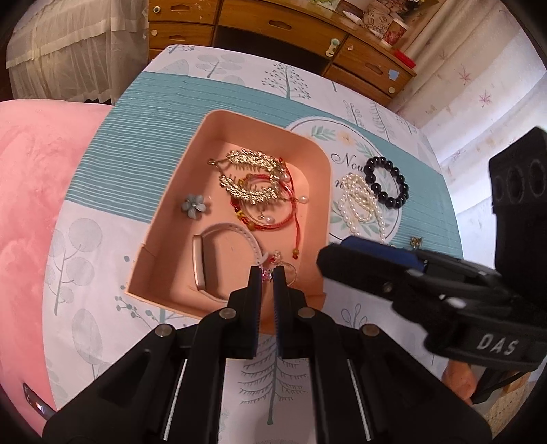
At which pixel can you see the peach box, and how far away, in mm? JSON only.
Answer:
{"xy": [191, 164], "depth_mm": 172}

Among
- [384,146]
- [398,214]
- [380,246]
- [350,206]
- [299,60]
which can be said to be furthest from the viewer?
[299,60]

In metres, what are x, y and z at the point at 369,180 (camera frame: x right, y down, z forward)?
(0.137, -0.047, 0.260)

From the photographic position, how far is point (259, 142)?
8.47 inches

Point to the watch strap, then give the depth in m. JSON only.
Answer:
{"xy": [247, 235], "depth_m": 0.186}

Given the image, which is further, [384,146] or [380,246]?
[384,146]

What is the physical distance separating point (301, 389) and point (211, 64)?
1.498 ft

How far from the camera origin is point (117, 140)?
186 mm

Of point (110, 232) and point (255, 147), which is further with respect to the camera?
point (255, 147)

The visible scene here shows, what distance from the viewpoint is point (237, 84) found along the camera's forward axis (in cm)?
27.2

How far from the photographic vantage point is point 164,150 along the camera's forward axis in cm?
19.9

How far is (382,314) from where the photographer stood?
20.0cm

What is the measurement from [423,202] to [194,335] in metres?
0.393

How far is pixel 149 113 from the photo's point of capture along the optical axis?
21.1cm

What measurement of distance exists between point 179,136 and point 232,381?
25.4 cm

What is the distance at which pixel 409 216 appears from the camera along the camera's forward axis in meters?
0.275

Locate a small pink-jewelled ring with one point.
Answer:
(270, 273)

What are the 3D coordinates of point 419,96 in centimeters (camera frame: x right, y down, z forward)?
(60.9, -47.6, 58.4)

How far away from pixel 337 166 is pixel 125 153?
25.8cm

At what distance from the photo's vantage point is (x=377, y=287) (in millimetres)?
85
